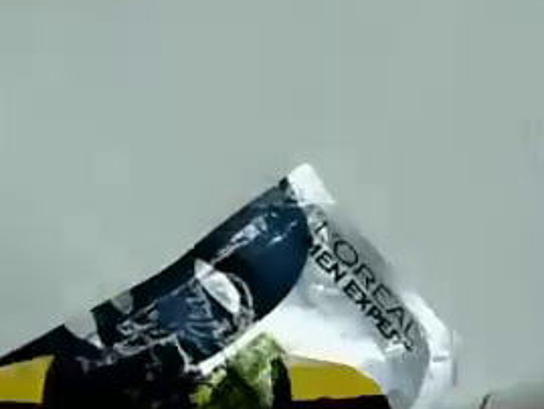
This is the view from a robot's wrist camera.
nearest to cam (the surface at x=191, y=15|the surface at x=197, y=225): the surface at x=197, y=225
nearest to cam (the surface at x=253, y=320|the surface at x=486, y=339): the surface at x=253, y=320
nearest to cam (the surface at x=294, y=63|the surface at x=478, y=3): the surface at x=294, y=63
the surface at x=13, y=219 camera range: 5.9 inches
